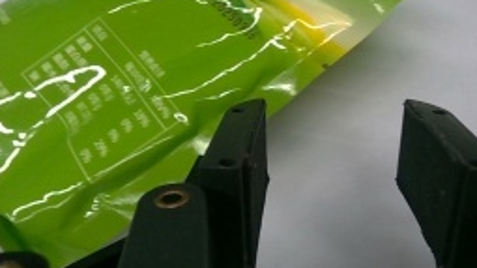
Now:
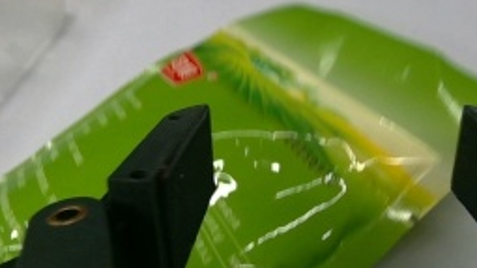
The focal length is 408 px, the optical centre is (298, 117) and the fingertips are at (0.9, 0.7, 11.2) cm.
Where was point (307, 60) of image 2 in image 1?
out of view
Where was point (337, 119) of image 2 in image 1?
out of view
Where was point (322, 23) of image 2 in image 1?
out of view
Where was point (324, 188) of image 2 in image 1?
[244, 42]
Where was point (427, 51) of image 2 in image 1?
out of view
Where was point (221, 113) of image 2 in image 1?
out of view
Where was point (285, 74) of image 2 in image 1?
out of view
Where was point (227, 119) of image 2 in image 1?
out of view
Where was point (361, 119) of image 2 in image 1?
out of view
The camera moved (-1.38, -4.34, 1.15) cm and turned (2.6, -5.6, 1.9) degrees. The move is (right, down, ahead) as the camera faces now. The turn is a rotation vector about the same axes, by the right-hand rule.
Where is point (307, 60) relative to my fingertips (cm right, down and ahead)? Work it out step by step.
Same point in image 1: out of view, so can't triangulate
Estimated depth ≈ 17.9 cm
Right of the camera = (x − centre x) × depth / focal length = (307 − 298) × 17.9 / 408 = 0.4 cm
Down from the camera = (y − centre y) × depth / focal length = (60 − 117) × 17.9 / 408 = -2.5 cm
From the fingertips = (right, down, depth) − fingertips = (0.4, -2.5, 17.9) − (0.9, 0.7, 11.2) = (-0.5, -3.2, 6.7) cm
If I closed now, would that point be between the fingertips? no
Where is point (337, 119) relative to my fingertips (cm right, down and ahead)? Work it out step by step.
Same point in image 1: out of view, so can't triangulate
Estimated depth ≈ 15.3 cm
Right of the camera = (x − centre x) × depth / focal length = (337 − 298) × 15.3 / 408 = 1.5 cm
Down from the camera = (y − centre y) × depth / focal length = (119 − 117) × 15.3 / 408 = 0.1 cm
From the fingertips = (right, down, depth) − fingertips = (1.5, 0.1, 15.3) − (0.9, 0.7, 11.2) = (0.6, -0.6, 4.1) cm
If I closed now, would that point be between the fingertips? no
